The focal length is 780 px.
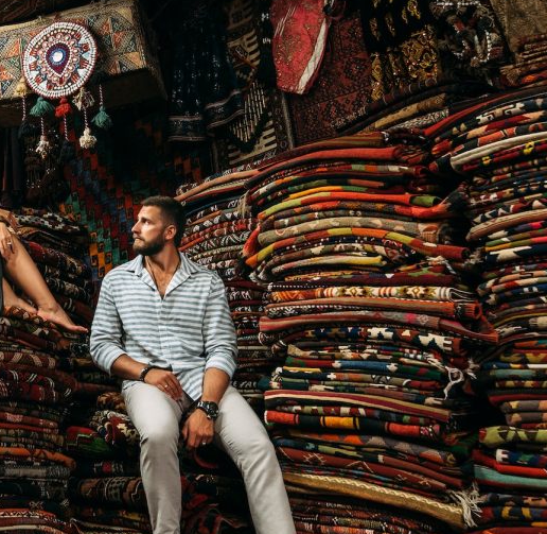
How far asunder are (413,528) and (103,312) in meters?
1.32

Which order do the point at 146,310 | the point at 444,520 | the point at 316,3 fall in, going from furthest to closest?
the point at 316,3 > the point at 146,310 > the point at 444,520

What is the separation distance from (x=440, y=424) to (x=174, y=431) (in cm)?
84

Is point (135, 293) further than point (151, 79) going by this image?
No

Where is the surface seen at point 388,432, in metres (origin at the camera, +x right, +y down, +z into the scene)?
(0.36, 0.52, 2.48)

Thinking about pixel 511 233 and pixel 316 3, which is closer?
pixel 511 233

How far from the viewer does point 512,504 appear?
225cm

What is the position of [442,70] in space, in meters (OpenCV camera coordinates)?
(0.71, -0.83, 3.29)

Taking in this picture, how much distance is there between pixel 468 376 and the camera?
2459mm

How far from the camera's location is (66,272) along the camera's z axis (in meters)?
3.65

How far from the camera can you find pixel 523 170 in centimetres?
244

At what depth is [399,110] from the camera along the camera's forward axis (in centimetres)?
308

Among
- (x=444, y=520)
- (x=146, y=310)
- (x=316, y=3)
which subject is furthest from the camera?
(x=316, y=3)

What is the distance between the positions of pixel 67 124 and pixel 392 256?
297 cm

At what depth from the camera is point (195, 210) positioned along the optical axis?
3.59 meters

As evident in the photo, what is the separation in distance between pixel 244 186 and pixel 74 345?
0.99 metres

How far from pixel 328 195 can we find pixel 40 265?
4.85 ft

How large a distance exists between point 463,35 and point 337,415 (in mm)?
1597

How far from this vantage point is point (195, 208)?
3.59 m

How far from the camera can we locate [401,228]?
8.88 feet

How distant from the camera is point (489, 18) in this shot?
10.0 feet

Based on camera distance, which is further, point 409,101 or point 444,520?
point 409,101

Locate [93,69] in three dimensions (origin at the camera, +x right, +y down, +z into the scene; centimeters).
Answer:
(-95, -104, 404)
